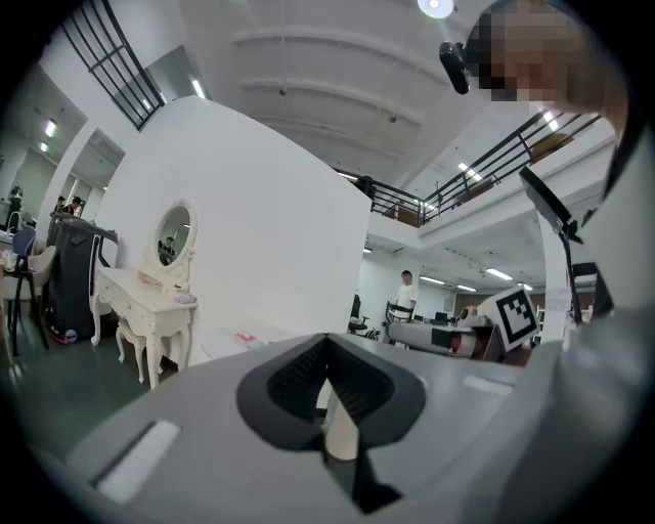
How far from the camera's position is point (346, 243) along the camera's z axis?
1262mm

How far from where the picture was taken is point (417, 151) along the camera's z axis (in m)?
3.75

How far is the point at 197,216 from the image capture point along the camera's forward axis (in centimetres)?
111.5

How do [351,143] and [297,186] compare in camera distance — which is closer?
[297,186]

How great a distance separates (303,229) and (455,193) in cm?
330.6

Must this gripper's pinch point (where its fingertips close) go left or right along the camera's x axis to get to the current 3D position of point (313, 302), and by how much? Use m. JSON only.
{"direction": "left", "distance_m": 0.099}

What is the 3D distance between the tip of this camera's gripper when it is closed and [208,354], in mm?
723

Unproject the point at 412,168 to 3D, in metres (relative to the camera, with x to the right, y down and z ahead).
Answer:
(2.772, -2.971, 4.096)

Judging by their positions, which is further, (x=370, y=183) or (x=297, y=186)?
(x=370, y=183)

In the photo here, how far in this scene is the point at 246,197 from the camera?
3.942 ft

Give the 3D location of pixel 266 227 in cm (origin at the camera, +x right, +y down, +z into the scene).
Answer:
(-47.5, -27.6, 119.0)

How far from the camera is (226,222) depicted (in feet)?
3.77

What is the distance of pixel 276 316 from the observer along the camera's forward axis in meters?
1.11

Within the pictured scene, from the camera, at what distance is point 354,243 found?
1.27 m

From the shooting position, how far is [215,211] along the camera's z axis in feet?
3.77

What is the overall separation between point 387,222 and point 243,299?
2.88 metres

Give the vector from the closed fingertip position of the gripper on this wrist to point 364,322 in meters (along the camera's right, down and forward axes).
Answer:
(1.048, 1.595, 3.828)

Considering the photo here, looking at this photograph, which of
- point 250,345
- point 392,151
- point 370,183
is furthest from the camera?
point 392,151

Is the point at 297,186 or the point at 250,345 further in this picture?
the point at 297,186

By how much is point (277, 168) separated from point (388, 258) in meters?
3.89

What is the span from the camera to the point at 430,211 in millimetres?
3182

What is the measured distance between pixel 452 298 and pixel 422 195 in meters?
4.72

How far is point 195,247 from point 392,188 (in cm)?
369.6

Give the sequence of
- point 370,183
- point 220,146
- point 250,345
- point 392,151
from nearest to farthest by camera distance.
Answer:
point 250,345 → point 220,146 → point 370,183 → point 392,151

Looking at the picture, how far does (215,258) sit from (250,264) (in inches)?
12.24

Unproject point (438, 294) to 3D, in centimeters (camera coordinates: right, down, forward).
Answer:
(471.4, 135.9, 556.3)

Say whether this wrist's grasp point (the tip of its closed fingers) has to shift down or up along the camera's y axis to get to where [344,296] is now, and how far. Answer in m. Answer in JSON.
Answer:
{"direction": "down", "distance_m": 0.220}
